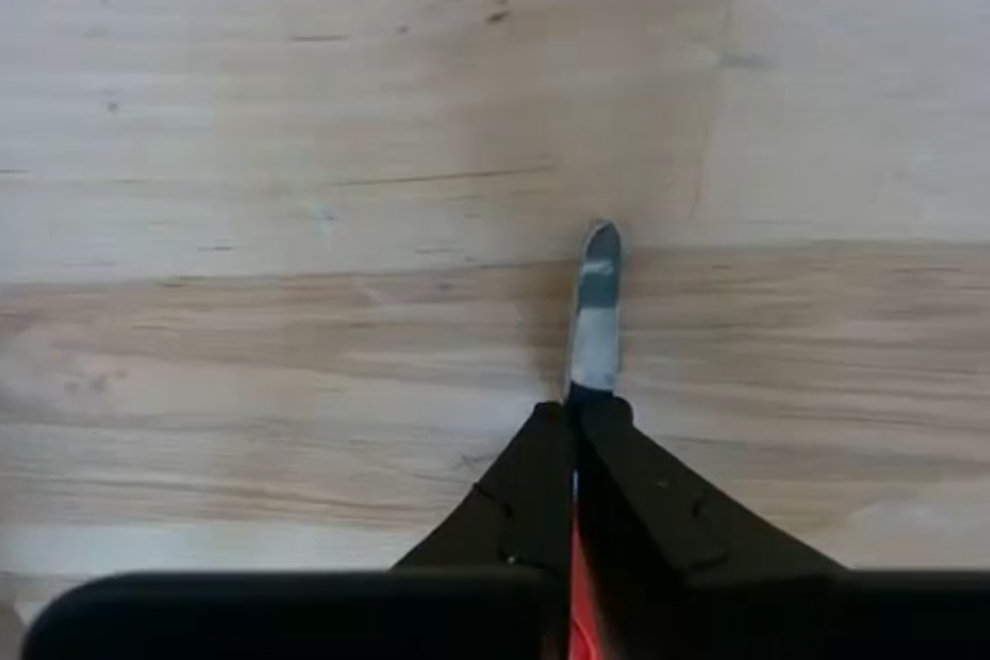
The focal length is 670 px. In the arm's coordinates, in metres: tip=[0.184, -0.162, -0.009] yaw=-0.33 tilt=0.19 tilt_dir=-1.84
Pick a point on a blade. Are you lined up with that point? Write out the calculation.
Blade: pixel (592, 343)
Where the gripper would land: (574, 399)
Offset right in the image ≈ 0.002 m
Offset up in the image ≈ 0.016 m
Image right, in the arm's axes = (cos(yaw), sin(yaw)) = (cos(-0.33), sin(-0.33)) = (0.946, -0.324)
Image up, in the arm's axes = (-sin(yaw), cos(yaw)) = (0.324, 0.946)
Move = offset right * image right + offset up * image up = 0.002 * (0.946, -0.324) + 0.016 * (0.324, 0.946) = (0.007, 0.014) m
Target = tip + move = (0.184, -0.162) + (0.007, 0.014) = (0.191, -0.148) m
Distance to move = sqrt(0.007^2 + 0.014^2) = 0.016 m
Lined up (within 0.02 m)? 0.016 < 0.02, so yes
